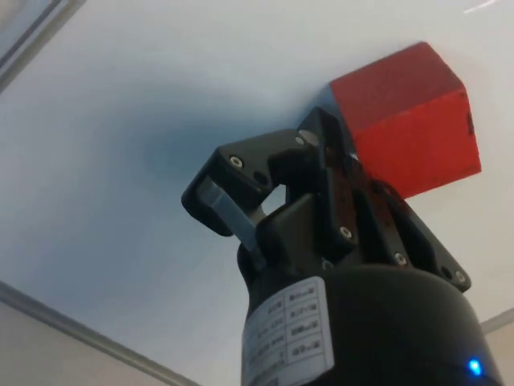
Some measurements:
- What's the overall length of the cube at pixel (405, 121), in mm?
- About 67 mm
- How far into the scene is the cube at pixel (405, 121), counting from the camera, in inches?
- About 7.9 in
